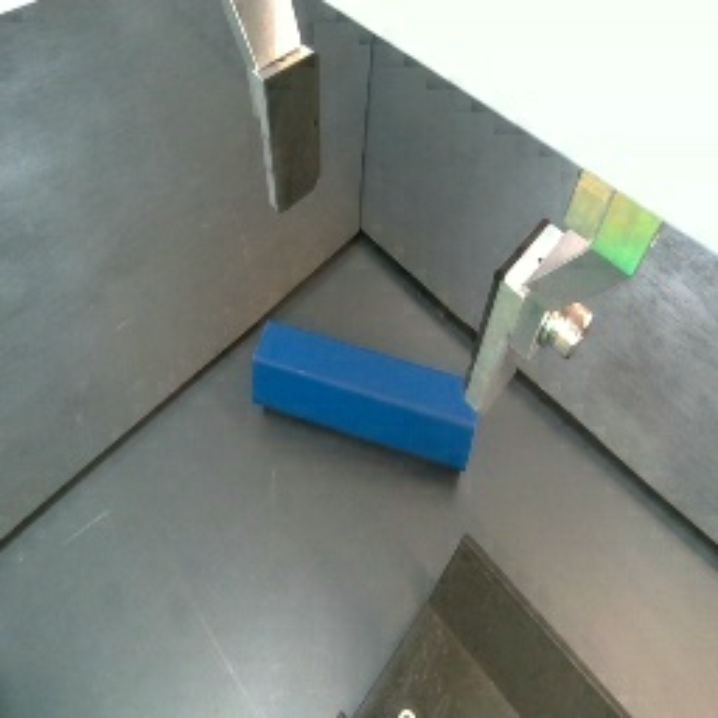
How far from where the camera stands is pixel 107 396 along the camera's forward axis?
1.002 ft

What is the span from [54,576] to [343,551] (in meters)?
0.182

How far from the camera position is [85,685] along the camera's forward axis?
9.73 inches

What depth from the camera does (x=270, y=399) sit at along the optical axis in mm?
304

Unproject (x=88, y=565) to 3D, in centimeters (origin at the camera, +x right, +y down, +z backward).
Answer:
(-16.7, 9.7, -27.8)

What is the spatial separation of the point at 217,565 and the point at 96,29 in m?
0.279

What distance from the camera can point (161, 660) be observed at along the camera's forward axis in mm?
253

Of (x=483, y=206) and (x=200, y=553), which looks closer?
(x=200, y=553)

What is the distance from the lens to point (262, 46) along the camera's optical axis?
149 mm

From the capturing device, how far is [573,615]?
0.868 ft

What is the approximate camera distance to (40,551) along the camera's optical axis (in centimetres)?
28.1

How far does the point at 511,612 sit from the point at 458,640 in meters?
0.036

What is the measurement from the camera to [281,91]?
0.505 feet

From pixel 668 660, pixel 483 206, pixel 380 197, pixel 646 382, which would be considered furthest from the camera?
pixel 380 197

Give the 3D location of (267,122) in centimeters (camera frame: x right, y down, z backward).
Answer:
(-2.9, -6.4, -15.5)

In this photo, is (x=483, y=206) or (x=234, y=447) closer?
(x=234, y=447)

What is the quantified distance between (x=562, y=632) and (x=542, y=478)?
0.076 m

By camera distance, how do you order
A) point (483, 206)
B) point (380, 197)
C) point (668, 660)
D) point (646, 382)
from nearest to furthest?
1. point (668, 660)
2. point (646, 382)
3. point (483, 206)
4. point (380, 197)

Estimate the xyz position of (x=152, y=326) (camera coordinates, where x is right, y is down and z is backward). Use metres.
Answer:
(-0.144, -0.019, -0.318)

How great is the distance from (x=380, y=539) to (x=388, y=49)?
31.9cm

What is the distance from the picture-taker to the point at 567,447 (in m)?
0.317

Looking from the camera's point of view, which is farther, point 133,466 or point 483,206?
point 483,206

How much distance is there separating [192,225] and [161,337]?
0.067m
